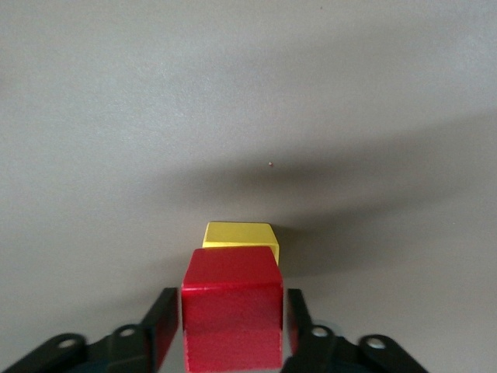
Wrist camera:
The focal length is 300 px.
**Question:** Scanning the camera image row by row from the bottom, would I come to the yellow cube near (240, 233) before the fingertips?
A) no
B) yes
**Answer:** A

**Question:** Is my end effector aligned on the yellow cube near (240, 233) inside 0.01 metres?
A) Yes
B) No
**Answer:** B

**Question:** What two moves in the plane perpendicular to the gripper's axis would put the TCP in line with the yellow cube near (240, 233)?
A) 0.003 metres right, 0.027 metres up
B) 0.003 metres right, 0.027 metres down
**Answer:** A

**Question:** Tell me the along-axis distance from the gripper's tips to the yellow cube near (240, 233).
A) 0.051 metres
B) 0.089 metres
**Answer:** A

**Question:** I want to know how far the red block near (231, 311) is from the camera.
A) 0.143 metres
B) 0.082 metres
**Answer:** A

